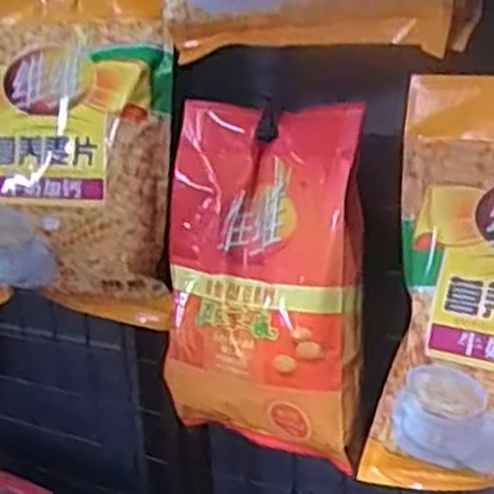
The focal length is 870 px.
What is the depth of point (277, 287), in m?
0.87
